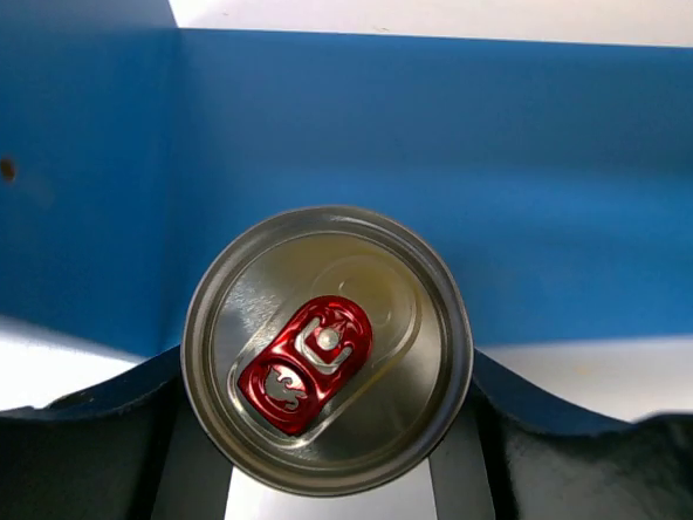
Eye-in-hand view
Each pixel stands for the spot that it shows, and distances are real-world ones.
The segment joining point x=79, y=399 and point x=522, y=171 has a length of 0.260 m.
Along the camera's viewing axis, point x=522, y=171 is 0.273 m out.
Comparing point x=328, y=382 with point x=414, y=204, the nearer to the camera is point x=328, y=382.
Between point x=414, y=204 and point x=248, y=65, the distance is 0.132 m.
The direct distance between point x=328, y=382 and point x=465, y=39 works out to 0.291 m.
The camera sees point x=248, y=65 at a depth of 0.279 m.
The distance between the camera and point x=79, y=399 comes out to 0.075 m.
